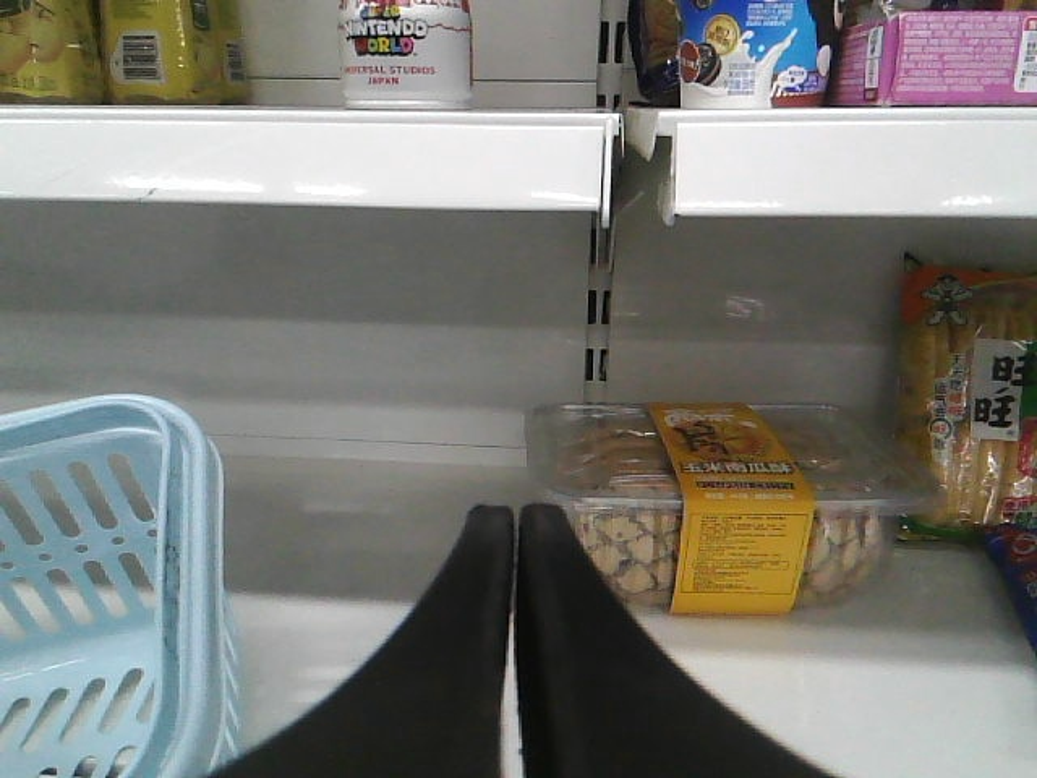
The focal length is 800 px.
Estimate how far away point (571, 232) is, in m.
0.621
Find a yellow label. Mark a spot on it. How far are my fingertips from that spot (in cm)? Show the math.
Where the fingertips would meet: pixel (520, 563), depth ≈ 12.0 cm
Yellow label: pixel (747, 493), depth ≈ 44.9 cm
Ahead = object depth - fingertip depth = 44.9 - 12.0 = 32.9 cm
Right of the fingertips ≈ 12.7 cm
Down from the fingertips ≈ 4.3 cm
Total distance = √(ahead² + right² + down²) = √(32.9² + 12.7² + 4.3²) = 35.5 cm
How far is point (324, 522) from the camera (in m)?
0.605
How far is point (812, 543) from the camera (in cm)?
45.7
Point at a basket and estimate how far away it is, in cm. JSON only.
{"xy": [117, 641], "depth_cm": 46.6}
